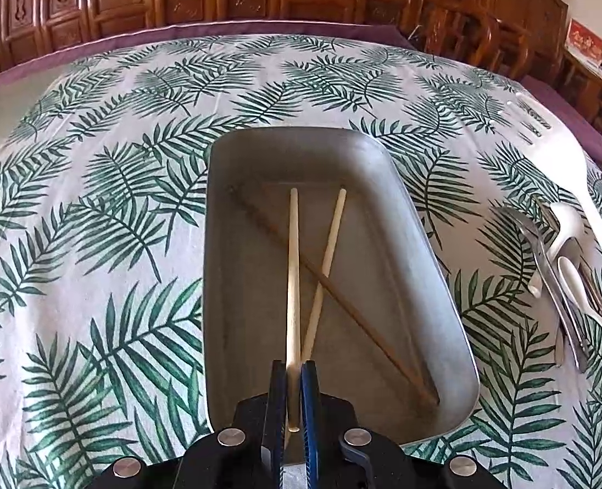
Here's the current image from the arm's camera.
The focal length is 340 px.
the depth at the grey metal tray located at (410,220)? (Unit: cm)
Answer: 19.5
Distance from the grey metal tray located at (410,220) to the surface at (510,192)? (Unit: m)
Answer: 0.206
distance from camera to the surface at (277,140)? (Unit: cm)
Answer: 23.6
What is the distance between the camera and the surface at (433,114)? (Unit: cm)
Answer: 39.3
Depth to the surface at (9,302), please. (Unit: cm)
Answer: 18.2
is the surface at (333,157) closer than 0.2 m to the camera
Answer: No.
